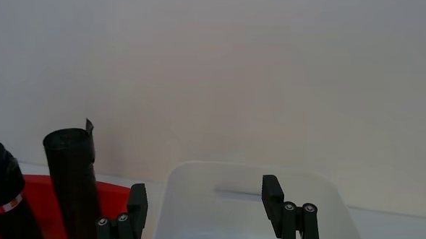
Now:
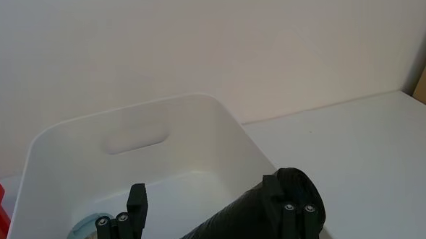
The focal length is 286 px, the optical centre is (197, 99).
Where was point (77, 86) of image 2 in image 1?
[207, 126]
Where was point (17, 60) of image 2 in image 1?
[171, 95]
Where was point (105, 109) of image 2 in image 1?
[223, 151]
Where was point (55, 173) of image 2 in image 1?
[174, 199]
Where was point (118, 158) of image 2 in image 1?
[224, 202]
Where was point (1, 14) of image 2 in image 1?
[174, 60]
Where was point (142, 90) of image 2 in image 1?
[260, 146]
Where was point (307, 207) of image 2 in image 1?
on the gripper
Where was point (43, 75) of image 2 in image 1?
[185, 111]
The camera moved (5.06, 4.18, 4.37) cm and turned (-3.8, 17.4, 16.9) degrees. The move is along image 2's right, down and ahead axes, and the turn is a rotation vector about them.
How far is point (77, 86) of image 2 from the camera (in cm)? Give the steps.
Match in image 1: (207, 126)
Lens distortion: small
Corrected for the turn = (207, 126) rotated by (3.8, -17.4, -16.9) degrees = (125, 117)
Shift in x = 125 − 77 = 48 px
Pixels from centre = 125 − 197 = -72 px
Depth = (focal length × move right − pixels from centre × move ahead) ÷ shift = (286 × 5.06 − (-72) × 4.37) ÷ 48 = (1447.16 − (-314.64)) ÷ 48 = 1761.8 ÷ 48 = 36.7 cm
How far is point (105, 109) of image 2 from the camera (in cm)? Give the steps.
Match in image 1: (223, 151)
Lens distortion: small
Corrected for the turn = (223, 151) rotated by (3.8, -17.4, -16.9) degrees = (148, 135)
Shift in x = 148 − 105 = 43 px
Pixels from centre = 148 − 197 = -49 px
Depth = (focal length × move right − pixels from centre × move ahead) ÷ shift = (286 × 5.06 − (-49) × 4.37) ÷ 43 = (1447.16 − (-214.13)) ÷ 43 = 1661.29 ÷ 43 = 38.6 cm
